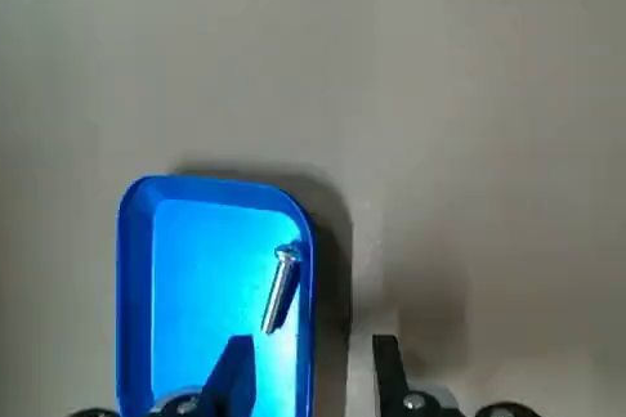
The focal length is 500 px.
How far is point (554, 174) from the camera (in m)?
0.140
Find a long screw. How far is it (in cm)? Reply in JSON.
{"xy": [281, 287], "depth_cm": 16.9}
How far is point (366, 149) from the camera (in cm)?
16.5
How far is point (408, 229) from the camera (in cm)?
16.0
